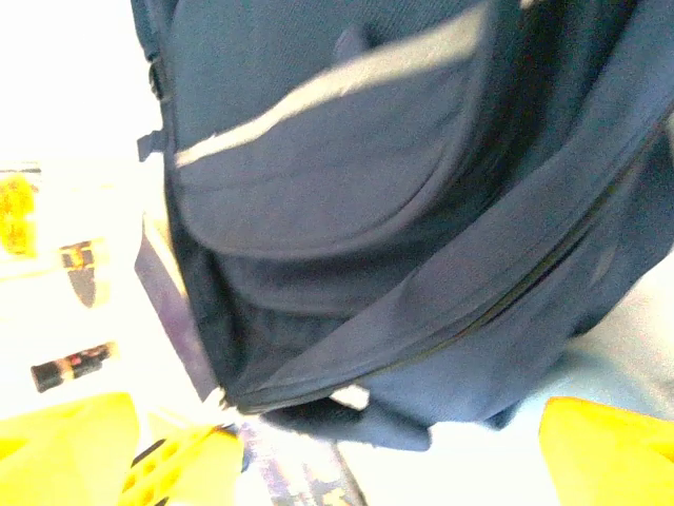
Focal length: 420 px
Along the image's vertical axis, the bag at (419,190) is displaced from the grey reflective strip at (450,42) in this direction: down.
In image terms, the vertical direction the grey reflective strip at (450,42) must move to reach the black zipper teeth at (560,252) is down.
Which way the black zipper teeth at (560,252) moves to reach the grey reflective strip at (450,42), left or right in the image: left.
Which way the bag at (419,190) moves to reach the black zipper teeth at (560,252), left or right in the image: right.
